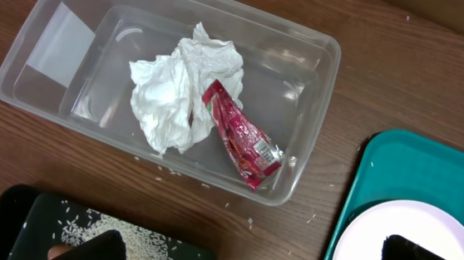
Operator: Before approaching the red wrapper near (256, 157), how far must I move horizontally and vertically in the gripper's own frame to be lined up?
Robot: The gripper should go 0.2 centimetres right and 8.7 centimetres down.
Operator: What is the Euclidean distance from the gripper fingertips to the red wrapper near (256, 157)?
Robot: It measures 25.0 centimetres.
